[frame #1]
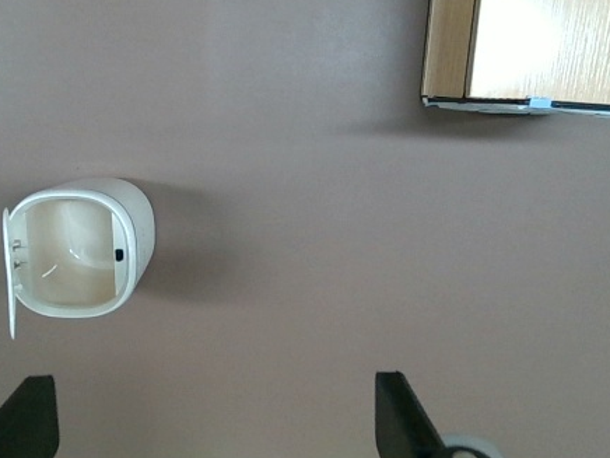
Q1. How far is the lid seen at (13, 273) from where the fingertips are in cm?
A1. 44.7 centimetres

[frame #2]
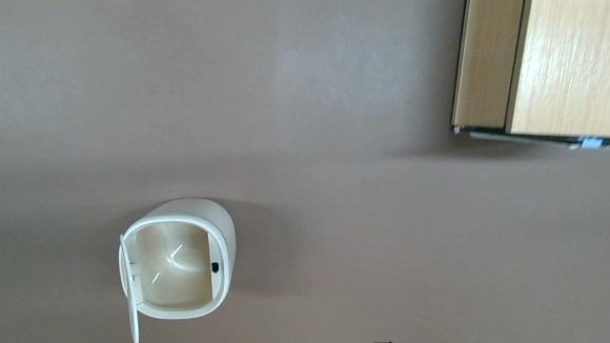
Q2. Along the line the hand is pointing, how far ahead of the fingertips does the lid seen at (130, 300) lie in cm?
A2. 31.7 centimetres

